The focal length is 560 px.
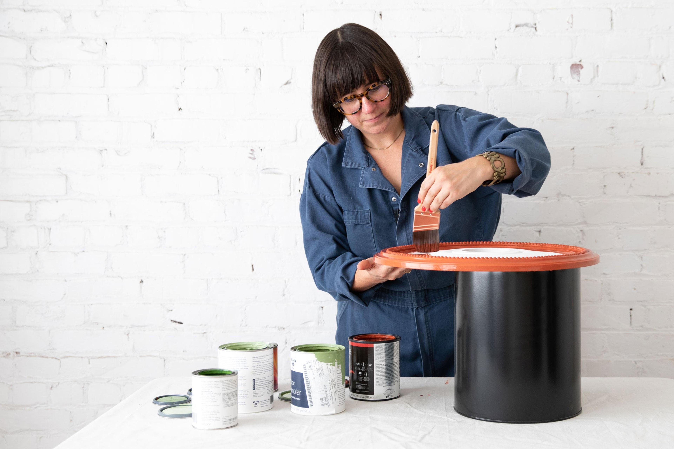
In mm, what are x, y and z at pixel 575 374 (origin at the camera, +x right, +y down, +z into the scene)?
(426, 269, 1006)

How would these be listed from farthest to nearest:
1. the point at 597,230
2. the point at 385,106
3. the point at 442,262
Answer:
the point at 597,230, the point at 385,106, the point at 442,262

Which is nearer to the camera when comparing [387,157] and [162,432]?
[162,432]

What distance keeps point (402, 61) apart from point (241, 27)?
0.55 m

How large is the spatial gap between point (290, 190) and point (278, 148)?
15 centimetres

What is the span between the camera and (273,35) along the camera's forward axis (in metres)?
1.87

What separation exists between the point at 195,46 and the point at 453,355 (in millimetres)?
1290

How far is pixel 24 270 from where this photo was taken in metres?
1.93

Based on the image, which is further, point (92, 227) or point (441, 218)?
point (92, 227)

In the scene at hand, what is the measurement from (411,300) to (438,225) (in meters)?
0.36

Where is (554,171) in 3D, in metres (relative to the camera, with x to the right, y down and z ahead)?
(0.71, -0.17, 1.83)

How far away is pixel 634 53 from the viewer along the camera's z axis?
181 centimetres

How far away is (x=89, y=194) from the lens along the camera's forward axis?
1.93 metres

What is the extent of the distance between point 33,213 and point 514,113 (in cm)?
165

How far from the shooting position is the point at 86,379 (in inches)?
77.4

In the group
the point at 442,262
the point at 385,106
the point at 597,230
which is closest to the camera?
the point at 442,262

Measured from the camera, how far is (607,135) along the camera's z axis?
1.82 metres

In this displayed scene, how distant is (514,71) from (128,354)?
5.30 ft

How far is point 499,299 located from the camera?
0.97 m

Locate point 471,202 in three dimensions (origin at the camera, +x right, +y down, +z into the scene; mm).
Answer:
(349, -57, 1453)

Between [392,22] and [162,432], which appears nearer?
[162,432]

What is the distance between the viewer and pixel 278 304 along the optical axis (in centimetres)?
192

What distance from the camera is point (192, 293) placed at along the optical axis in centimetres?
193
